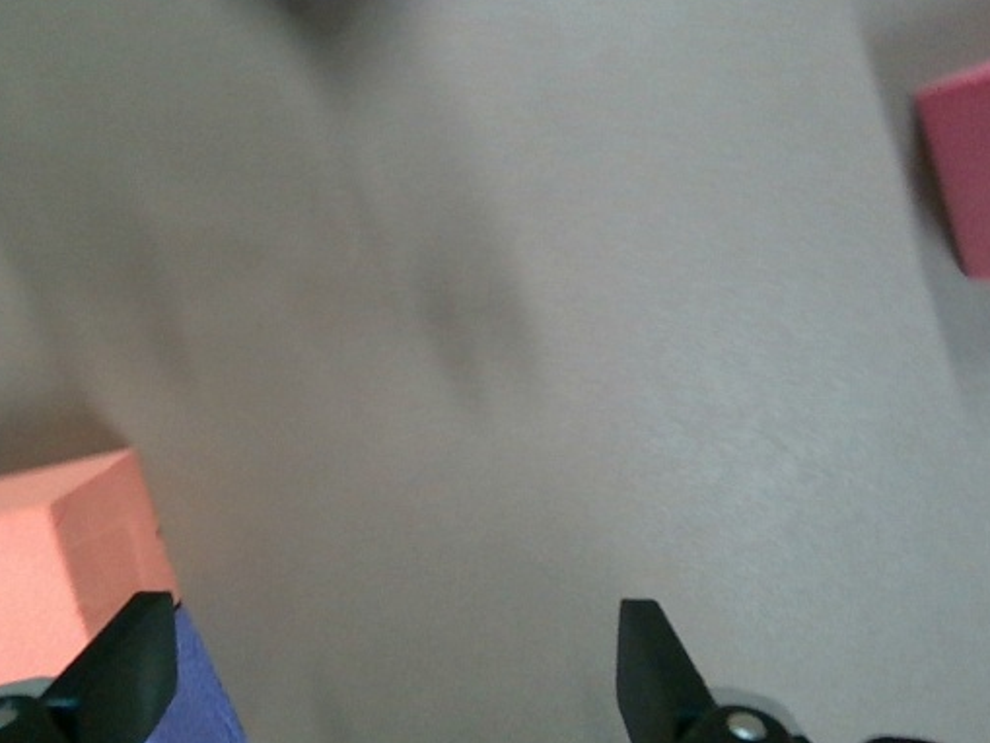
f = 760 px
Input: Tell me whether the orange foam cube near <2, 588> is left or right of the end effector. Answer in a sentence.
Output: Relative to my fingers, the orange foam cube near <2, 588> is on my left.
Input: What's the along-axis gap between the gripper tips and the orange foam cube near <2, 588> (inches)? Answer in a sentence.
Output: Projected onto the approach axis, the distance from the fingertips to the orange foam cube near <2, 588> comes to 1.8 inches.
